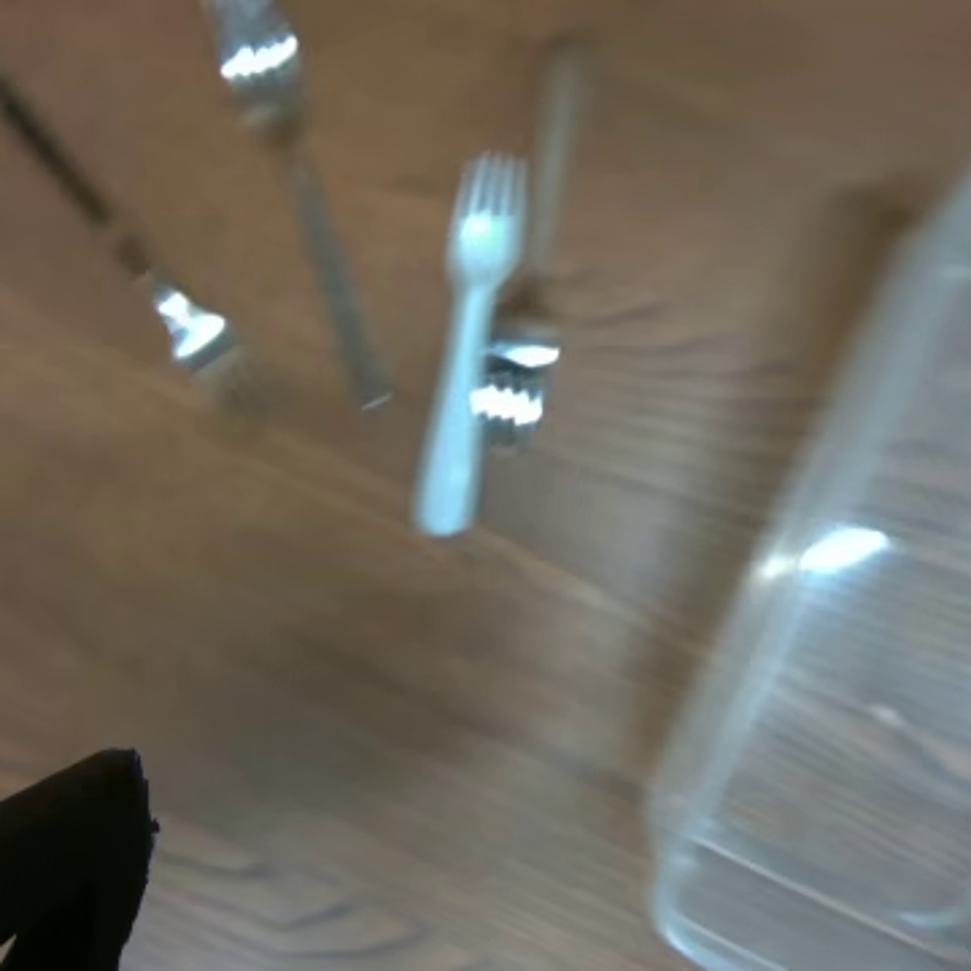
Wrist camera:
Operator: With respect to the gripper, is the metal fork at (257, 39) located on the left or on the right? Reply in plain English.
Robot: Left.
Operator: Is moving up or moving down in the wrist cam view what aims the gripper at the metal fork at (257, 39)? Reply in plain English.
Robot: Up from the camera's view.
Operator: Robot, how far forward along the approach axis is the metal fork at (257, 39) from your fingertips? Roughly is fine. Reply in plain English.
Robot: Roughly 348 mm ahead of the tips.
